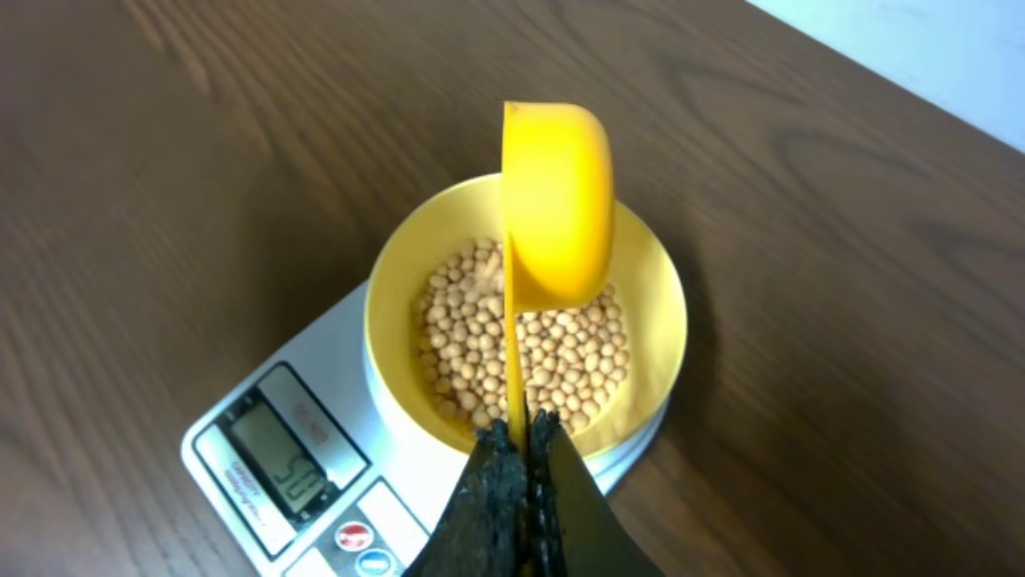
Looking through the camera, the pale yellow bowl is about 8.8 inches away.
The estimated width of the display is 0.7 inches.
The white scale is at a depth of 8.8 inches.
